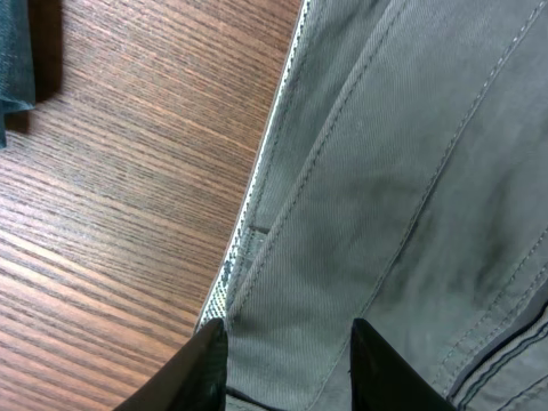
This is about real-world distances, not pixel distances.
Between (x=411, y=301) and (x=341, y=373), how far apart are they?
0.137 feet

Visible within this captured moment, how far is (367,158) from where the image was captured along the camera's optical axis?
124 millimetres

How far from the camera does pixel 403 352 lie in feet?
0.489

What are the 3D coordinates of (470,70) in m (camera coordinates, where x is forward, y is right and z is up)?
(0.118, 0.065, 0.044)

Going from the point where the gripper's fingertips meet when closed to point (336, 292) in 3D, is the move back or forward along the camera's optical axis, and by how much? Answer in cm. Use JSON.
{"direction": "forward", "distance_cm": 4.2}

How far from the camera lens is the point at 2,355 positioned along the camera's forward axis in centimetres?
14.8

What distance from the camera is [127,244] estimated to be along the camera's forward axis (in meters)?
0.135

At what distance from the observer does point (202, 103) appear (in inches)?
4.72

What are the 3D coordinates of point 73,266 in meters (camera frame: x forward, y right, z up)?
(0.137, -0.072, -0.022)

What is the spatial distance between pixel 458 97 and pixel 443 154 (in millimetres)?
19

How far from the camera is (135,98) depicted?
119 millimetres

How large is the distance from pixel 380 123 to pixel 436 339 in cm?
9.1

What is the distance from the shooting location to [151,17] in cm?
11.1

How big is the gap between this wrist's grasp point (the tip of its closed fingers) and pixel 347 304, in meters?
0.051

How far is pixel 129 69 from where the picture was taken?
11.6 centimetres

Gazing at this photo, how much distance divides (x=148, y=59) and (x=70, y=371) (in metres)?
0.126

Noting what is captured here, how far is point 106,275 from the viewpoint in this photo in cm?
13.9

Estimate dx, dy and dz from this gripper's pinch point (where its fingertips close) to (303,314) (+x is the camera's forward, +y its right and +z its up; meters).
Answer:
(0.043, 0.007, -0.007)

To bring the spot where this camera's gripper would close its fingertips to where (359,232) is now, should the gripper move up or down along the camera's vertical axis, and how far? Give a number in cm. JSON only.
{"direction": "up", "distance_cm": 2.4}

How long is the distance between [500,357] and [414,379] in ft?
0.394

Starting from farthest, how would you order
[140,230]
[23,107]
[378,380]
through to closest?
[140,230] > [23,107] > [378,380]

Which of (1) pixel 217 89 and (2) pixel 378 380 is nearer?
(2) pixel 378 380

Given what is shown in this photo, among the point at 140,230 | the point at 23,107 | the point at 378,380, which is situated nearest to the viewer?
the point at 378,380

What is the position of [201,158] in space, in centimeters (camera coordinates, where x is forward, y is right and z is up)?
(12.6, -2.4, 1.6)

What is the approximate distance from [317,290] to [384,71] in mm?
79

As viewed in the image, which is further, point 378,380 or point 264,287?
point 264,287
